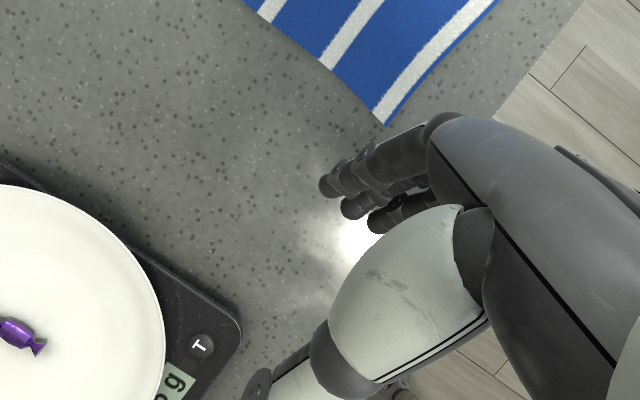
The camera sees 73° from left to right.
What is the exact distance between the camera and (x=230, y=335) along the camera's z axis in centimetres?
30.0

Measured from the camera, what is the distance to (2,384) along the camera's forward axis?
29.7 centimetres

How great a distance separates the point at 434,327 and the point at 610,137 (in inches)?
55.34

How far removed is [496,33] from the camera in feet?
0.932

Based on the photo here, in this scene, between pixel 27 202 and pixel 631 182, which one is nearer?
pixel 27 202

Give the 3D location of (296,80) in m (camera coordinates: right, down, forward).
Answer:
(-0.016, -0.080, 0.287)

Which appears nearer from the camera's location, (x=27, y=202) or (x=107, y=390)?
(x=27, y=202)

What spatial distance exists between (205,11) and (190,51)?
0.089 ft

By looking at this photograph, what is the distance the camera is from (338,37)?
0.282m

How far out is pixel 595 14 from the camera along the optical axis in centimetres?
115.4

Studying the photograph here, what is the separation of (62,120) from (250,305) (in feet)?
0.593

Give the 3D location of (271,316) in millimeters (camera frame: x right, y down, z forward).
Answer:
(-36, 86, 318)

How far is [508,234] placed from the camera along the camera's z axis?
0.224ft

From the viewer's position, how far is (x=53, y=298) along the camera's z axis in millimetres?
286

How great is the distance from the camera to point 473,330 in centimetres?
7.7

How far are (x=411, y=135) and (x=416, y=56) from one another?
7.13 inches

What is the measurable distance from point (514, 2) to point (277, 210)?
209 millimetres

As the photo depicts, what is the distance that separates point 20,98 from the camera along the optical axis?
0.286m

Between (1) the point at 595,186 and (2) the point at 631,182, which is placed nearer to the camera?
(1) the point at 595,186

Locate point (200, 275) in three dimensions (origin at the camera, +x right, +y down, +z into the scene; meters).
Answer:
(-0.086, 0.054, 0.311)

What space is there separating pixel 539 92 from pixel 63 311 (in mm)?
1246

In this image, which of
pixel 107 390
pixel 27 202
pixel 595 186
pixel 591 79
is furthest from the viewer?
pixel 591 79

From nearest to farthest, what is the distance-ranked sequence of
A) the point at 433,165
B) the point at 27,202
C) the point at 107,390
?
1. the point at 433,165
2. the point at 27,202
3. the point at 107,390
